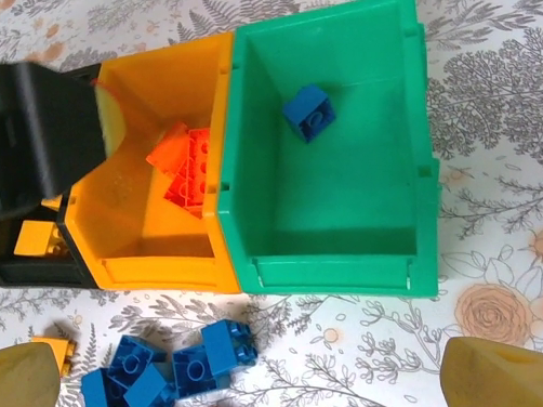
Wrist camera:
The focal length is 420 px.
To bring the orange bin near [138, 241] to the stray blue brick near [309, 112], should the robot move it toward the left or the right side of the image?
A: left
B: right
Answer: B
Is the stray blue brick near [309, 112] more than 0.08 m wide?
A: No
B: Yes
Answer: A
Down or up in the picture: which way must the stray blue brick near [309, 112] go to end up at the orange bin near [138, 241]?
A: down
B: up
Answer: A
